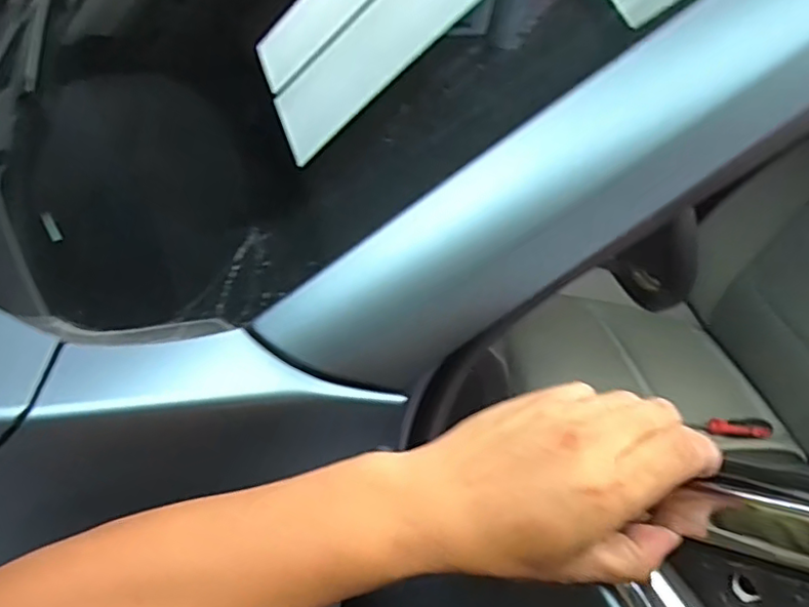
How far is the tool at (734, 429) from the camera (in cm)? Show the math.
Edges: (704, 428), (773, 428)
Actual size parallel to the image plane ≈ 11.2 cm
Size in the image = 773 − 704 = 69 px
Focal length ≈ 630 px
Distance from the camera = focal length × actual size ÷ size in the image = 630 × 11.2 ÷ 69 = 102.3 cm
